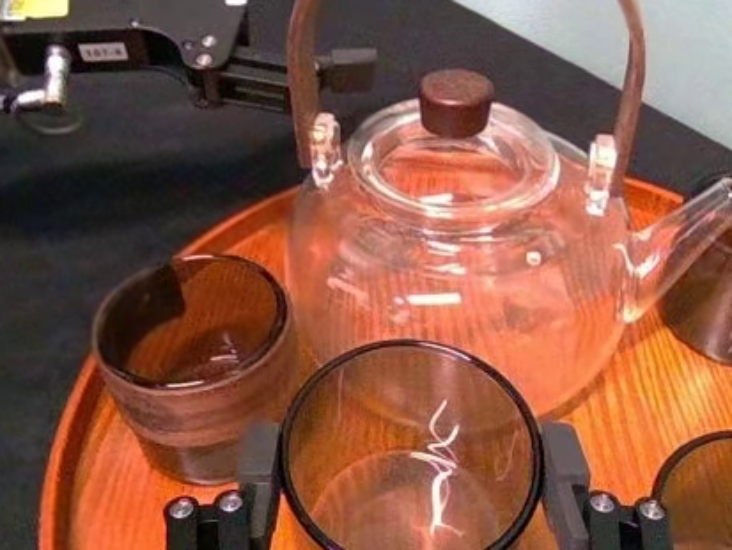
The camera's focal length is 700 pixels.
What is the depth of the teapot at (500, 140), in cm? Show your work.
Actual size ≈ 15.0 cm
Edge pixels: (288, 257), (644, 62)
Size in pixels = √((644 - 288)² + (257 - 62)²) = 406 px
Distance from the camera = focal length × actual size / size in pixels = 700 × 15.0 / 406 = 25.9 cm
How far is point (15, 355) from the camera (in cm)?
32.5
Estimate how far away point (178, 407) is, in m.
0.229
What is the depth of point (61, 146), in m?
0.476
